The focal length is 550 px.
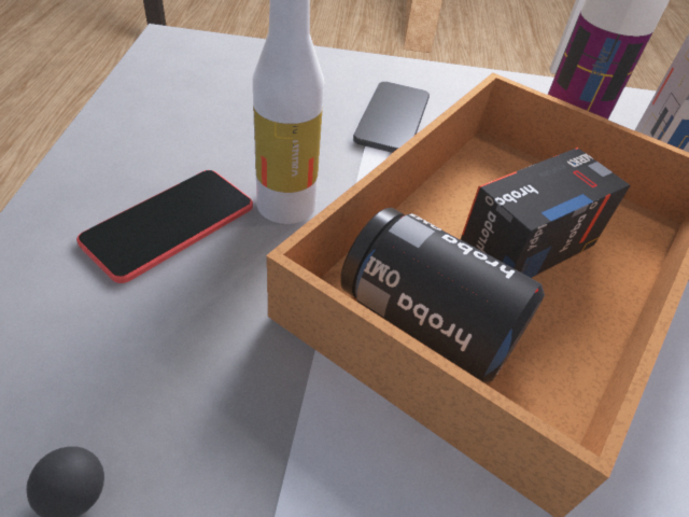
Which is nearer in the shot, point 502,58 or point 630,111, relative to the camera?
point 630,111

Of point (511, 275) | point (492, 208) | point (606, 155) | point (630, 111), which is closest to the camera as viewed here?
point (511, 275)

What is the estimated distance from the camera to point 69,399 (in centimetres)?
39.7

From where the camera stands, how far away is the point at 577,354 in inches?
17.98

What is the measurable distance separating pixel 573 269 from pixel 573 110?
0.595 ft

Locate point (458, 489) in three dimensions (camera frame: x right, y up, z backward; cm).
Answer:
(7.8, -15.8, -37.5)

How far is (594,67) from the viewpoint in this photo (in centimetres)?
58.1

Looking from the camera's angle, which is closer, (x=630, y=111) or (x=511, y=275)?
(x=511, y=275)

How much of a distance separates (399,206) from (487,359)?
8.89 inches

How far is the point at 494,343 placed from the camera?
37.4 centimetres

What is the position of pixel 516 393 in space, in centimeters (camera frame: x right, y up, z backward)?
(13.3, -10.5, -42.6)

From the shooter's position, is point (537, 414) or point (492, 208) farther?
point (492, 208)

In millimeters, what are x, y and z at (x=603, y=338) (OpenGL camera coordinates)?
(222, -69, -471)

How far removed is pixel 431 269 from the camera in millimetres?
395

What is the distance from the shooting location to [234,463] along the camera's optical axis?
14.80 inches

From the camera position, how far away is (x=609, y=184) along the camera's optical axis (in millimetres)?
489

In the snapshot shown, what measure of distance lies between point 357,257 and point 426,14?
2127 mm

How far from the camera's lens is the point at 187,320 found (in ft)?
1.48

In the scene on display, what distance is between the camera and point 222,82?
70.5cm

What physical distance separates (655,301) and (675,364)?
0.192 ft

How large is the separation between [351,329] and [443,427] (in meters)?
0.10

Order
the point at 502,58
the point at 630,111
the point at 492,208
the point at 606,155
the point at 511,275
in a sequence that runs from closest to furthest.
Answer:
the point at 511,275 < the point at 492,208 < the point at 606,155 < the point at 630,111 < the point at 502,58

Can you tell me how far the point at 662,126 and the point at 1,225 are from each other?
2.243 ft
